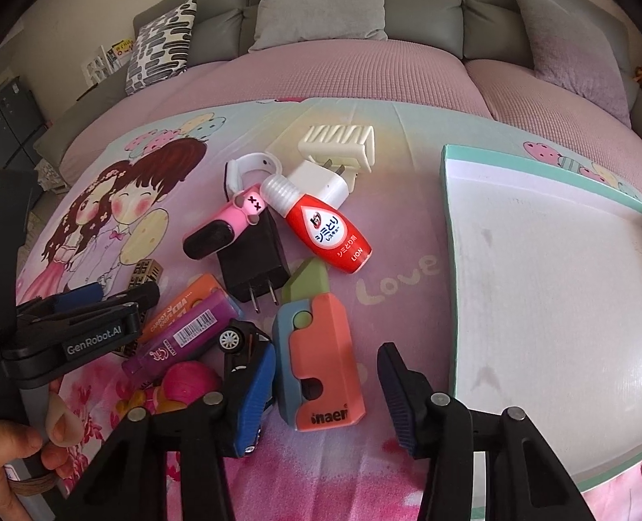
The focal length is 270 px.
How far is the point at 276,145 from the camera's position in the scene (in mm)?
248

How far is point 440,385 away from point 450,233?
0.084m

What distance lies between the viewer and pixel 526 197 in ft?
0.555

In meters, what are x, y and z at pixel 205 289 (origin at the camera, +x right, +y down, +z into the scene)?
(-0.070, 0.017, 0.152)

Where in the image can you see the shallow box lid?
(449,254)

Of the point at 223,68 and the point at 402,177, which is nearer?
the point at 402,177

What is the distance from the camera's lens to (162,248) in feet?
0.665

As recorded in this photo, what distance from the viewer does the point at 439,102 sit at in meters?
0.312

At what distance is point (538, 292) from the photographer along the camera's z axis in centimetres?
12.9

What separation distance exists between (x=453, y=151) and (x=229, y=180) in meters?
0.170

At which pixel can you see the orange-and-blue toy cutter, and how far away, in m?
(319, 362), 0.119 m

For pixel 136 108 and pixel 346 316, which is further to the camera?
pixel 136 108

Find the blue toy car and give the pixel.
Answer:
[257, 338]

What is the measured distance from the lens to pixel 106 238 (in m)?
0.232

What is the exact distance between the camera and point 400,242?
170mm

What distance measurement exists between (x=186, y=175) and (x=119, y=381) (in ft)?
0.690

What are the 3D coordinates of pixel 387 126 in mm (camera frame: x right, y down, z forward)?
(68, -139, 245)

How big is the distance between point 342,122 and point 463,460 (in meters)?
0.291

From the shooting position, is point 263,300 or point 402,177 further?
point 402,177

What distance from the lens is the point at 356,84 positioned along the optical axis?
0.348 meters
